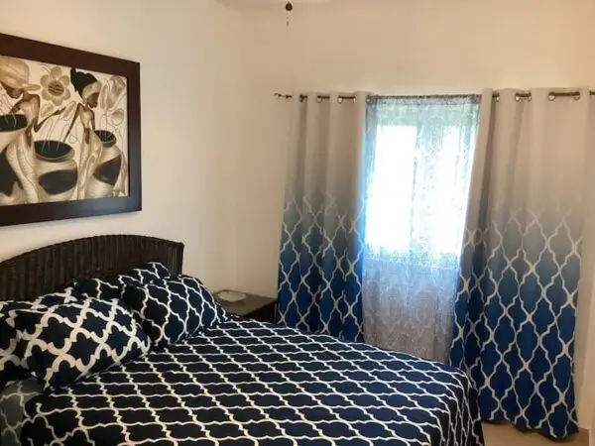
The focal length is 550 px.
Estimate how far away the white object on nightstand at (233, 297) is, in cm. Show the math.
Opposite edges: (216, 295), (245, 298)
True size: about 20.3 cm
Size in pixels = sqrt((245 - 216)^2 + (298 - 295)^2) = 29 px
Depth = focal length * true size / size in pixels = 550 * 20.3 / 29 = 385.0 cm
